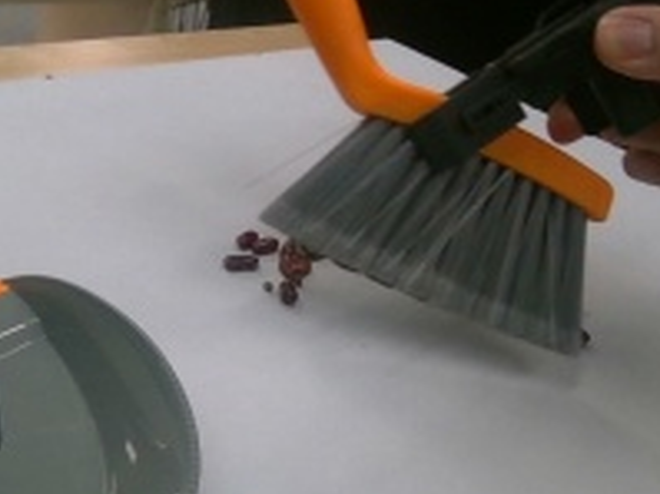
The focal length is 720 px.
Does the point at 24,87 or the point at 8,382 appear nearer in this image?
the point at 8,382

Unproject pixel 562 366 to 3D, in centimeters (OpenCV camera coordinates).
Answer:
(10.4, 5.5, 33.3)

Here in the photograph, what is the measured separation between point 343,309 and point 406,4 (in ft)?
3.141

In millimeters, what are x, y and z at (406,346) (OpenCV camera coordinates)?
(32, 43, 312)

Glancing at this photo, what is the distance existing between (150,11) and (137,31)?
0.063 m

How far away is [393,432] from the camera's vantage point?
0.868 ft

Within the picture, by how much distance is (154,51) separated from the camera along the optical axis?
59.8 centimetres

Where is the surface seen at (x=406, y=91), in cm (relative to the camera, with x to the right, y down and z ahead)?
(2.9, -6.0, 28.8)

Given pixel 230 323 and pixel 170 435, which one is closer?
pixel 170 435

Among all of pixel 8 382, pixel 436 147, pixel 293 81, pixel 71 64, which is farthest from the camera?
pixel 293 81

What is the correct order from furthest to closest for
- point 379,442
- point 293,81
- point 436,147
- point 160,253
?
point 293,81 → point 160,253 → point 436,147 → point 379,442

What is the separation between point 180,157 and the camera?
409mm

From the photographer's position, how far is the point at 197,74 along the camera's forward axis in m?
0.532

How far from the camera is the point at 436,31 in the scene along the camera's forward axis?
3.749 feet

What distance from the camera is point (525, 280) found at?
0.978 ft

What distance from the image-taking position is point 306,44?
0.712 metres

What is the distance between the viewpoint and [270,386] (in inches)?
10.54

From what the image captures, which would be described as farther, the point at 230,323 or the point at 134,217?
the point at 134,217

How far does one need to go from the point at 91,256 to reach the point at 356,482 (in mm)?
150

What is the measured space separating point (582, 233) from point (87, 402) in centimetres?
20.9

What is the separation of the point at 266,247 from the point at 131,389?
5.57 inches

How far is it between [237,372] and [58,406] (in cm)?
6.9

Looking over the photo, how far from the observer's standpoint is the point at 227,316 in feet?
0.971
